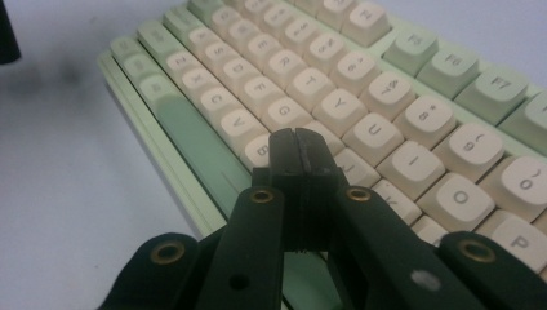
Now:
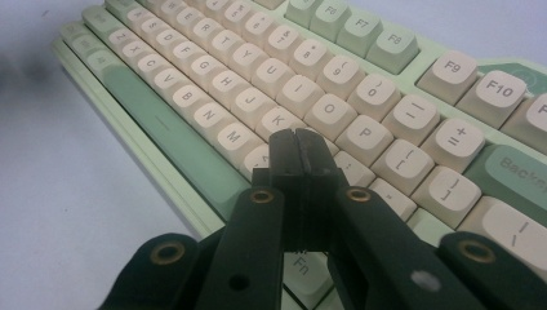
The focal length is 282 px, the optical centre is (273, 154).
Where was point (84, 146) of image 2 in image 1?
[123, 183]
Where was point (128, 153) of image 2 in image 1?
[174, 200]
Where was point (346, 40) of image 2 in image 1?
[473, 101]
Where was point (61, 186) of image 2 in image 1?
[92, 232]
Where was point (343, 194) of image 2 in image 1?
on the gripper
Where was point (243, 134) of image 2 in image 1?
hidden
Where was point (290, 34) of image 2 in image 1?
[399, 84]
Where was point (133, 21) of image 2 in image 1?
[195, 43]
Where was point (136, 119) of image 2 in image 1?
[194, 169]
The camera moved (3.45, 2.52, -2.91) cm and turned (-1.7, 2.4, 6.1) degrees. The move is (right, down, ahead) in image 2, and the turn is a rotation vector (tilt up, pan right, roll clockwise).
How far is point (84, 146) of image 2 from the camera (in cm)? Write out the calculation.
Match in image 1: (123, 183)
Lens distortion: small
Without the rotation = (123, 183) rotated by (1.7, -2.4, -6.1) degrees = (112, 192)
Parallax in y = 192 - 146 = 46 px
Pixels from centre = 192 - 154 = 38 px
Depth = (focal length * move down - pixels from centre * move ahead) / parallax = (282 * 2.52 - 38 * (-2.91)) / 46 = (710.64 - (-110.58)) / 46 = 821.22 / 46 = 17.9 cm
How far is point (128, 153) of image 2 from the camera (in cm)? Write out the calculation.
Match in image 1: (174, 200)
Lens distortion: small
Without the rotation = (174, 200) rotated by (1.7, -2.4, -6.1) degrees = (166, 203)
Parallax in y = 203 - 153 = 50 px
Pixels from centre = 203 - 154 = 49 px
Depth = (focal length * move down - pixels from centre * move ahead) / parallax = (282 * 2.52 - 49 * (-2.91)) / 50 = (710.64 - (-142.59)) / 50 = 853.23 / 50 = 17.1 cm
